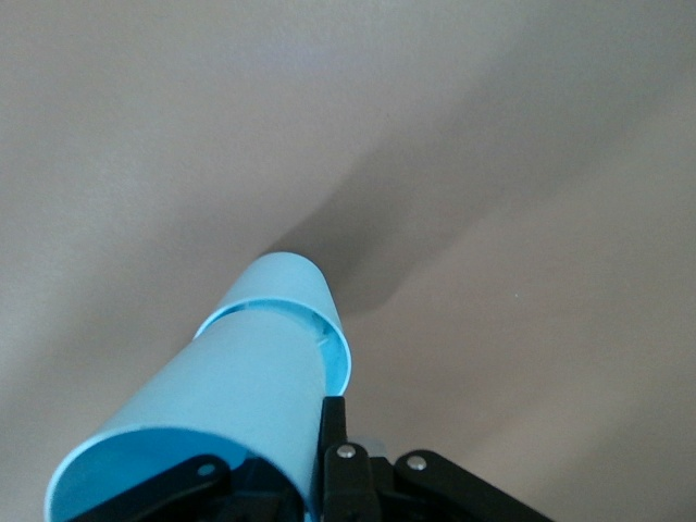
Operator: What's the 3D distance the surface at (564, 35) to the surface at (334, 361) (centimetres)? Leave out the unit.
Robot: 21
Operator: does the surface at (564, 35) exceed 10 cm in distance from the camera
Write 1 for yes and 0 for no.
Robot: 1
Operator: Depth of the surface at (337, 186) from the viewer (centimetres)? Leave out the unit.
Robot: 24
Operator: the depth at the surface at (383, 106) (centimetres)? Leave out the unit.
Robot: 23
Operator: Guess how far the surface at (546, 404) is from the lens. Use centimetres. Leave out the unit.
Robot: 31
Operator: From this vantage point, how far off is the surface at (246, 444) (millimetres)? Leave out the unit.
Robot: 103
